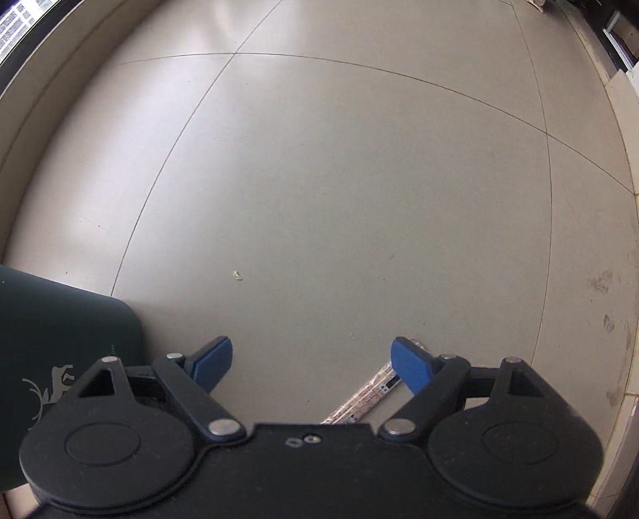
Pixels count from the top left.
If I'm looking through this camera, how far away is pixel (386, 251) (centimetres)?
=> 31.8 centimetres
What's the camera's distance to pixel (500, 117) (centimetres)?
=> 34.9 centimetres
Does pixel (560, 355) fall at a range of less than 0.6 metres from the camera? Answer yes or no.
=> Yes
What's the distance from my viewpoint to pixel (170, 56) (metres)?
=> 0.450 metres
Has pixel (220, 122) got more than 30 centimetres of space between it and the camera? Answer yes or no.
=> Yes
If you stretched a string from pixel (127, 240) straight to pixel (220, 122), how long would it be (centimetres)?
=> 22.0 centimetres
